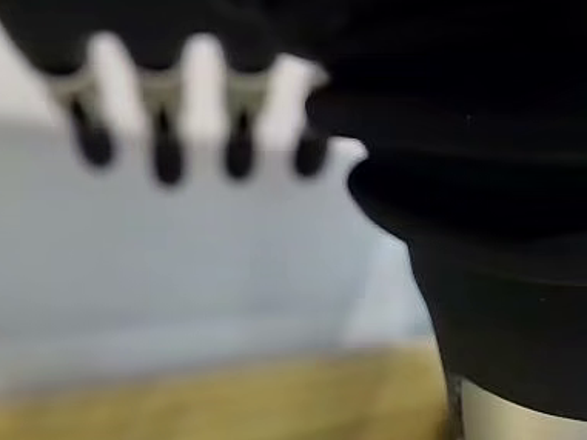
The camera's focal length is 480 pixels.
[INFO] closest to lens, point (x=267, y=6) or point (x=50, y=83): Point (x=267, y=6).
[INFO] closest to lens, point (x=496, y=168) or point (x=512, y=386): Point (x=496, y=168).
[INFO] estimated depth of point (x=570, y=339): 8.2cm.
